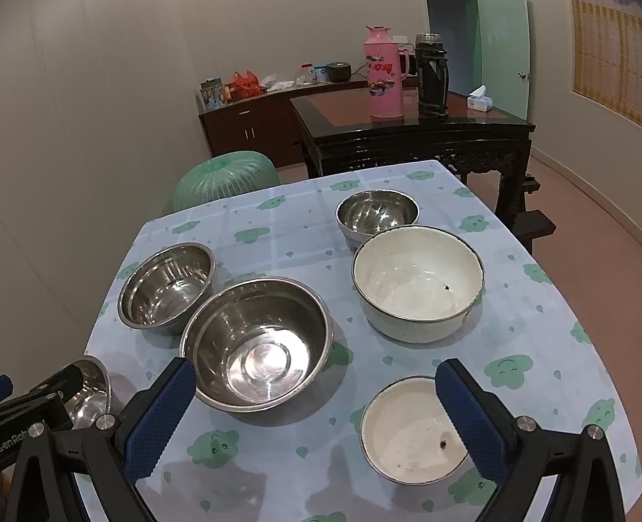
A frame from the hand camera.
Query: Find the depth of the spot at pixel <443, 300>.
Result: Its depth is about 36.0 centimeters.
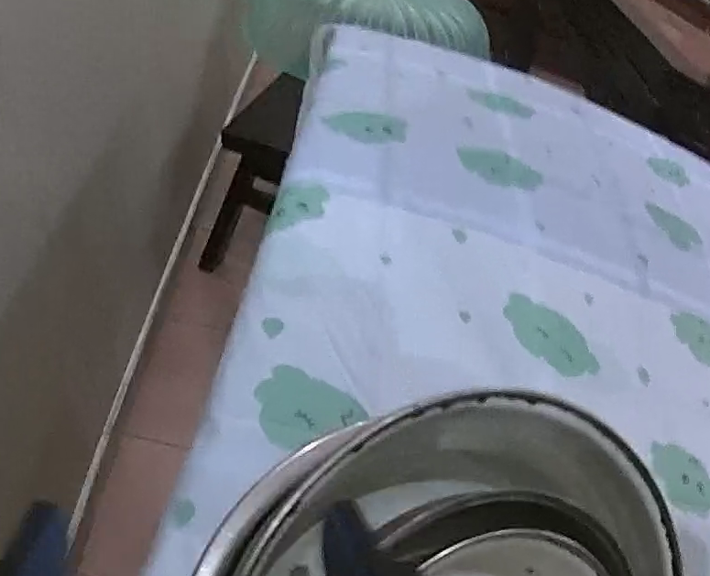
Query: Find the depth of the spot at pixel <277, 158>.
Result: Its depth is about 92.3 centimeters.
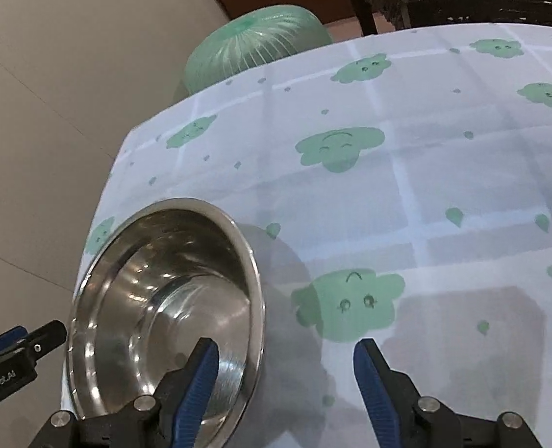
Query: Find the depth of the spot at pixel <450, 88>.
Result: Its depth is about 21.4 centimeters.
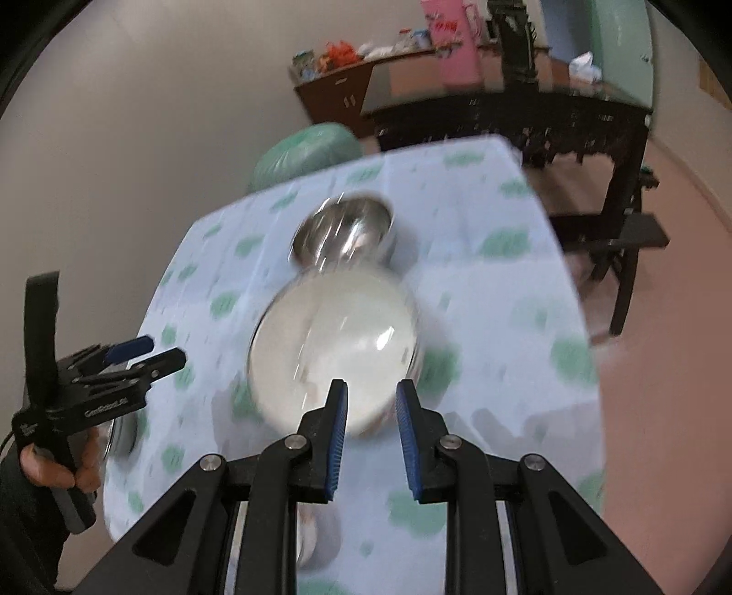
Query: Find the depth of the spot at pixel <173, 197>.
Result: Its depth is about 83.2 centimeters.
